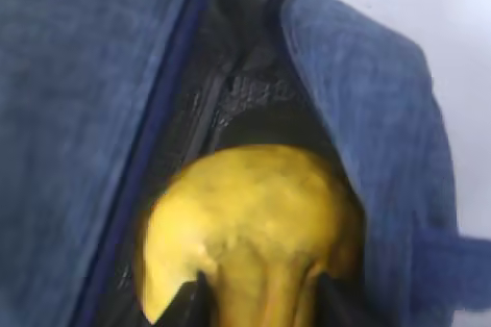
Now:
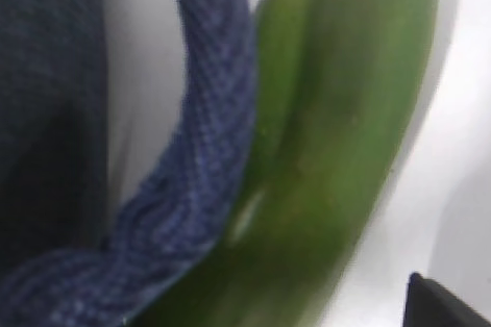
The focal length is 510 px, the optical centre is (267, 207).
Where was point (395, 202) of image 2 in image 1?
out of view
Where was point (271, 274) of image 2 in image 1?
out of view
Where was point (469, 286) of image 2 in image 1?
out of view
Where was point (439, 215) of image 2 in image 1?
out of view
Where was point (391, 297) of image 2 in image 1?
out of view
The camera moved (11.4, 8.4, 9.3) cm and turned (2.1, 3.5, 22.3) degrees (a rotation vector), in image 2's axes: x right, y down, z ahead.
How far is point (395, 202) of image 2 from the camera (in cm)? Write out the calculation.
In image 1: out of view, so can't triangulate
Estimated depth ≈ 13.3 cm
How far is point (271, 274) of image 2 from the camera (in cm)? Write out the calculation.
In image 1: out of view, so can't triangulate
Estimated depth ≈ 11.6 cm
